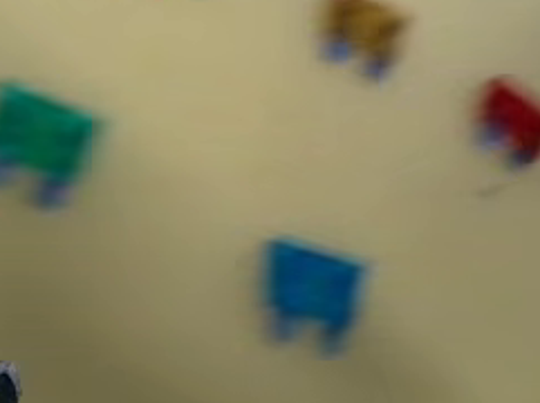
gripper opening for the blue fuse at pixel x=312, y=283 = 1.9 cm
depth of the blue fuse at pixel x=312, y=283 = 16.4 cm
